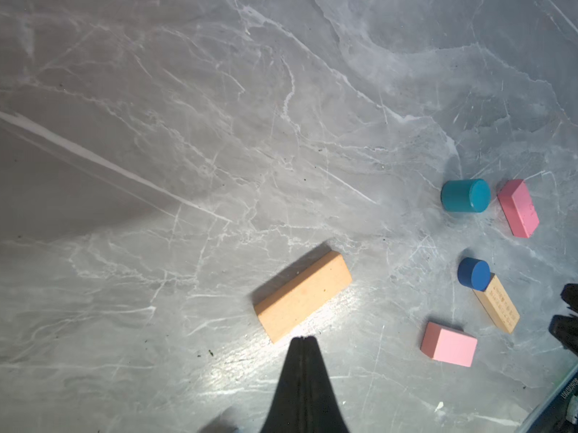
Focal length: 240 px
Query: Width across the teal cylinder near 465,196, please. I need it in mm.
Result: About 28 millimetres, judging by the image.
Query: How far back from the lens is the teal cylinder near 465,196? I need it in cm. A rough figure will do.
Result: It's roughly 22 centimetres from the lens.
